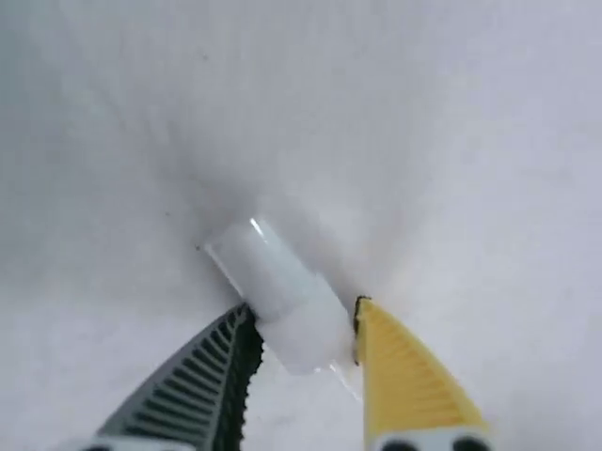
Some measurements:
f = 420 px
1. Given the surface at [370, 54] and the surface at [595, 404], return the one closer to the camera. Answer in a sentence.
The surface at [370, 54] is closest.
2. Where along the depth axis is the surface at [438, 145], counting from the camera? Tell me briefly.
About 5.0 in.
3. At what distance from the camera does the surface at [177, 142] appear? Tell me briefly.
Approximately 4.6 in.
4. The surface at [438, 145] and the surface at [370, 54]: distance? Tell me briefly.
Best guess: 1.3 in.
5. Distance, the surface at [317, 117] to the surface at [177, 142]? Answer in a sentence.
I get 1.5 in.
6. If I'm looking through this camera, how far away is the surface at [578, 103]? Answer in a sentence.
It's roughly 5.1 in from the lens.
